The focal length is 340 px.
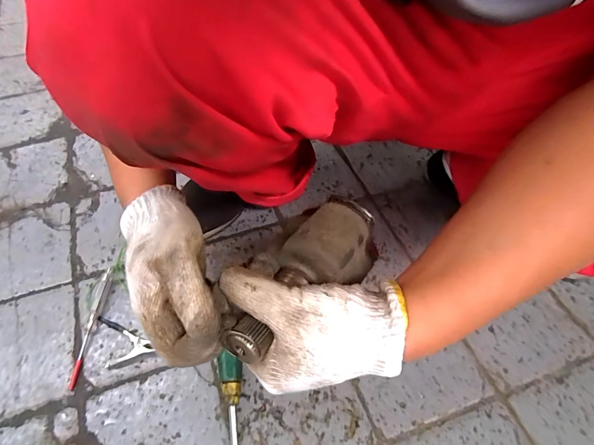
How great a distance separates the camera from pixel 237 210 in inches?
21.04

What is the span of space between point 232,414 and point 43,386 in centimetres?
22.3

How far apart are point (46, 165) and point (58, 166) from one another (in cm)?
1.8

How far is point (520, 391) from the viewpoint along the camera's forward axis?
0.43 meters

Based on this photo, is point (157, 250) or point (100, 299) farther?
point (100, 299)

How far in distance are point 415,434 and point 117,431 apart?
327mm

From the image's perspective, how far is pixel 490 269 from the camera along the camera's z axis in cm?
21.2

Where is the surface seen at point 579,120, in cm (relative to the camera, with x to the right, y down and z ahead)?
(16.4, -6.0, 22.3)

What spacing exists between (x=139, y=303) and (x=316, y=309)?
127 mm

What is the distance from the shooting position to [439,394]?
0.42m

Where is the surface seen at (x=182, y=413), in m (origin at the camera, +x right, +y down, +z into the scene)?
(-0.130, 0.215, 0.376)

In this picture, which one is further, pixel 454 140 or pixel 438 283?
pixel 454 140

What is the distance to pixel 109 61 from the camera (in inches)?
4.96

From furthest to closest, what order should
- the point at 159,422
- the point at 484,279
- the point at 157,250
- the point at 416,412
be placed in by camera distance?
the point at 416,412, the point at 159,422, the point at 157,250, the point at 484,279

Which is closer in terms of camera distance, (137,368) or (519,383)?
(137,368)

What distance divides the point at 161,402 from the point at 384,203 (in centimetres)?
42.4

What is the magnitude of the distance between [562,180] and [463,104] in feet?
0.50

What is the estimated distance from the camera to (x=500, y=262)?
0.695 ft

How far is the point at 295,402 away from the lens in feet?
1.30

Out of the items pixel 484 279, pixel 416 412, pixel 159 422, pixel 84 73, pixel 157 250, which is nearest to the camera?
pixel 84 73

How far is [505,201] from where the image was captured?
0.738 feet

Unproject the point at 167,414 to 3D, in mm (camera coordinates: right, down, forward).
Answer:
(-147, 216, 372)

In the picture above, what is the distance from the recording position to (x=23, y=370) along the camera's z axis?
0.38 metres
